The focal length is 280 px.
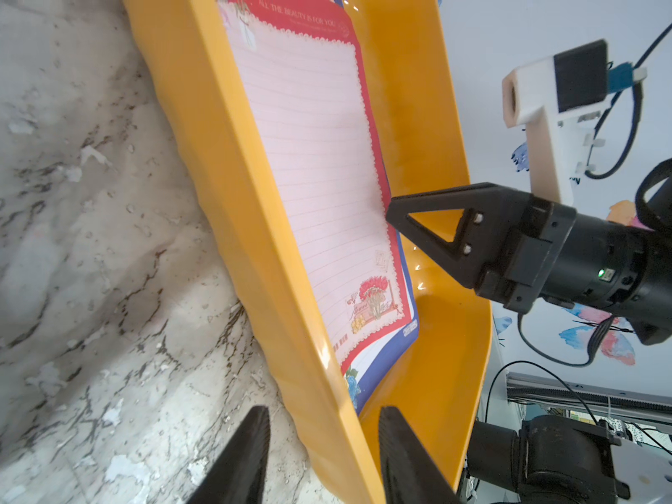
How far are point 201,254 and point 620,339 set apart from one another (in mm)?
706

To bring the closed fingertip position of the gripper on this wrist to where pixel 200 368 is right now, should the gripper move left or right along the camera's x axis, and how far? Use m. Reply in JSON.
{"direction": "left", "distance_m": 0.061}

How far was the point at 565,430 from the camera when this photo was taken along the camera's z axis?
32.2 centimetres

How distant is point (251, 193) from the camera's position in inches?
3.44

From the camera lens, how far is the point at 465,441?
20.6cm

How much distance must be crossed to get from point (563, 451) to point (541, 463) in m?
0.026

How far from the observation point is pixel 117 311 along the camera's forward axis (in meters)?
0.109

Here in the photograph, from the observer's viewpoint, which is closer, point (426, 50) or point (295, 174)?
point (295, 174)

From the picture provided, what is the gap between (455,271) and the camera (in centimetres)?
19.2

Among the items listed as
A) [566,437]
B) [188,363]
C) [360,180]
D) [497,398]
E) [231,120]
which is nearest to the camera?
[231,120]

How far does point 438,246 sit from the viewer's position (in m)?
0.194

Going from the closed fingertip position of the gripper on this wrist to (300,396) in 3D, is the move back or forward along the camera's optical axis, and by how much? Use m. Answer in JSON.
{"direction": "forward", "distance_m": 0.041}

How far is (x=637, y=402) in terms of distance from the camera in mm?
551

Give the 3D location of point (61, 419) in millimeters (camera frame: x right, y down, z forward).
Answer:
(-97, 55, 93)

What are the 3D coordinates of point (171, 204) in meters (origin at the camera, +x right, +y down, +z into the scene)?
(-0.078, -0.021, 0.130)

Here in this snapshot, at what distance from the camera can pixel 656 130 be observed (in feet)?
1.234

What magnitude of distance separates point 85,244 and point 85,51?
0.073m

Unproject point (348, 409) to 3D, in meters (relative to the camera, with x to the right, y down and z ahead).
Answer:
(0.004, 0.057, 0.109)

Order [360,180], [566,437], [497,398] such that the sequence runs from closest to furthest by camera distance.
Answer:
1. [360,180]
2. [566,437]
3. [497,398]

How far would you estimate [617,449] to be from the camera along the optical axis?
304mm

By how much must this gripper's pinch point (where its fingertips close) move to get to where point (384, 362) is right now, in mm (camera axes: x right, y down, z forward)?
(45, 36, 147)

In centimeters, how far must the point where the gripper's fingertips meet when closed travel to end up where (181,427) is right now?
7.6

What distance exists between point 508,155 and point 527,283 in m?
0.373

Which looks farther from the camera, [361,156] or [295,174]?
[361,156]

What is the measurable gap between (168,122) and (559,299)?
24.3 cm

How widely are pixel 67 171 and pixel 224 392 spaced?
4.44 inches
